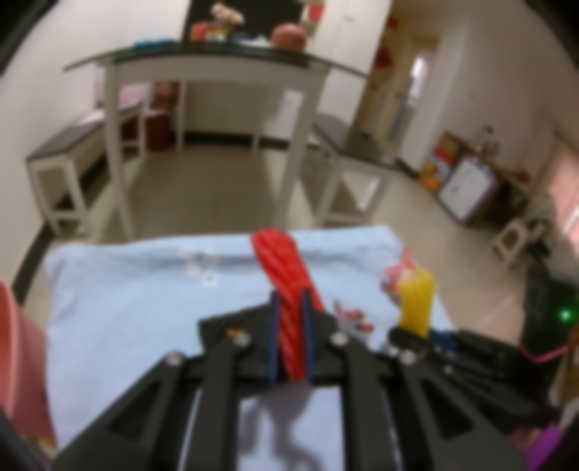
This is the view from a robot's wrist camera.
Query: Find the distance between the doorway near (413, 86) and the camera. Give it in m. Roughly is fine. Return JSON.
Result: {"result_m": 2.3}
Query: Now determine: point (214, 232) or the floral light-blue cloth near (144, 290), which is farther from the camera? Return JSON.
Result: {"result": "point (214, 232)"}
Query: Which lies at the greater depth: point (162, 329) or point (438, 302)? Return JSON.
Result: {"result": "point (438, 302)"}
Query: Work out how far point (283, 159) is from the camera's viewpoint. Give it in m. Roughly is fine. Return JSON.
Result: {"result_m": 1.7}
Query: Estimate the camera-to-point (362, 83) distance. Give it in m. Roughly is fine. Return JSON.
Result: {"result_m": 1.5}
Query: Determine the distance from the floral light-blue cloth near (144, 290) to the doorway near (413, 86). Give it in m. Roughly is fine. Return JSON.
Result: {"result_m": 3.6}
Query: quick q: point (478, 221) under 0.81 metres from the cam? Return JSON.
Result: {"result": false}
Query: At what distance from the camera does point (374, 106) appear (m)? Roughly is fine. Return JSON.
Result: {"result_m": 2.7}
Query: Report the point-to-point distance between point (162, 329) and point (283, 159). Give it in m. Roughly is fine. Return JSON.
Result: {"result_m": 1.7}
